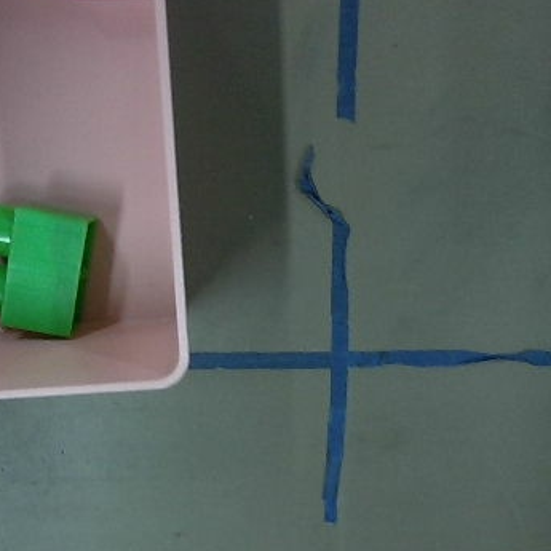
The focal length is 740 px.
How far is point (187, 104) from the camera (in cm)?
40.0
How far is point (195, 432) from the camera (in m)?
0.438
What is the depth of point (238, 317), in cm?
42.4
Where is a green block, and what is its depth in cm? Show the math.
Location: (35, 293)
Edge pixels: (18, 327), (39, 209)
Span in pixels = sqrt((39 - 18)^2 + (327 - 209)^2) = 120 px
Real span: about 6.3 cm
Distance from the camera = focal length * real span / span in pixels = 740 * 6.3 / 120 = 38.9 cm
